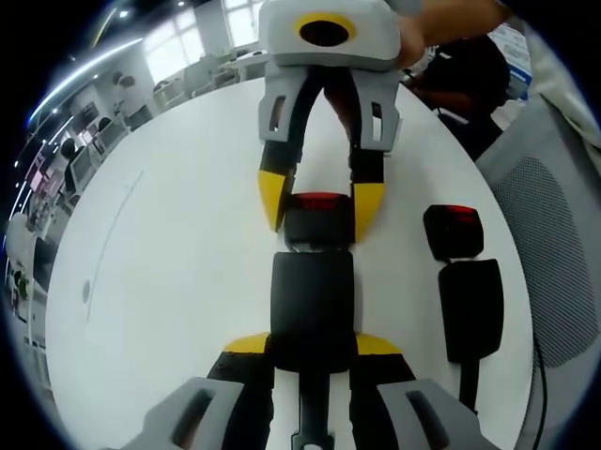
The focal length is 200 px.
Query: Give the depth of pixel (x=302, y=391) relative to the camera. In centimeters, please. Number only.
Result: 8.7
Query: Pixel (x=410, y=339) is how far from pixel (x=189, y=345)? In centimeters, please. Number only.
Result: 16.8
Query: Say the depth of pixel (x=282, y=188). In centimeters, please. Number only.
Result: 14.0
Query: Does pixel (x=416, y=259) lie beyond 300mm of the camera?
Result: no
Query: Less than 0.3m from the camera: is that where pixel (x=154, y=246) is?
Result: yes
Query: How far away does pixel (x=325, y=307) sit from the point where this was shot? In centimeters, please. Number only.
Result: 10.1
